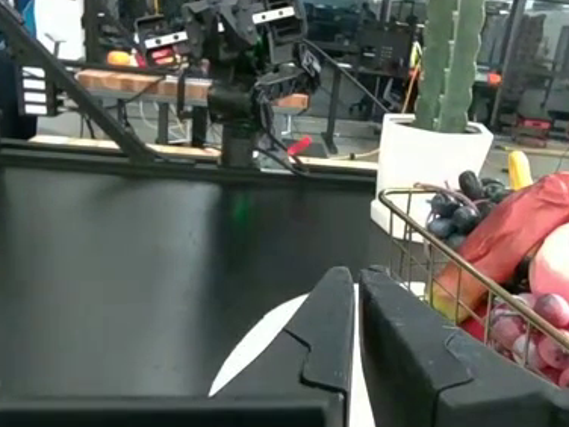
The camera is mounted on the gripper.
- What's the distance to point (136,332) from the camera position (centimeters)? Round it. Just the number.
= 39
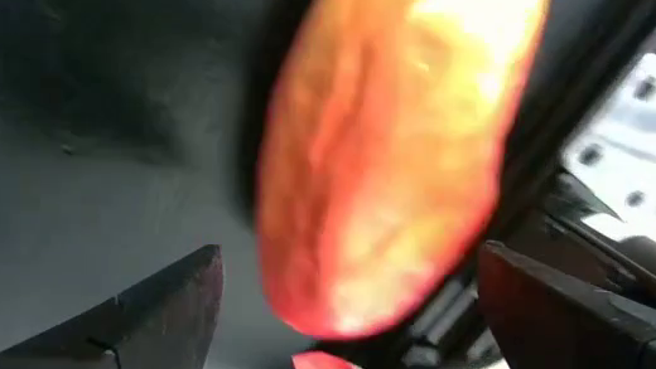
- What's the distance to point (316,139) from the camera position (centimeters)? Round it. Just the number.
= 12
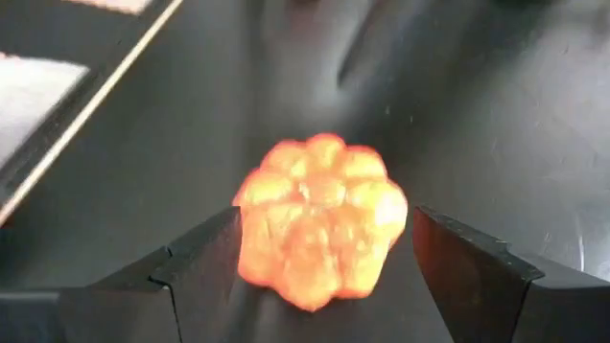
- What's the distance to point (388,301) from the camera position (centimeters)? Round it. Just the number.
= 16
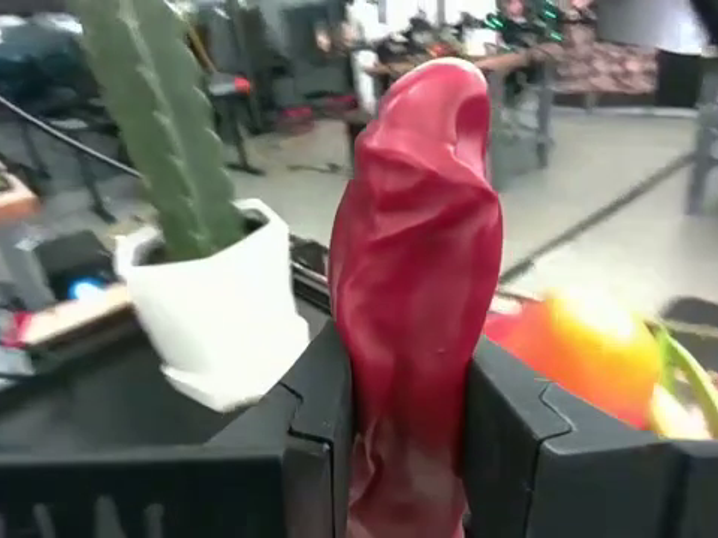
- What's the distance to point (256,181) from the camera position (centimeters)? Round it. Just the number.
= 400
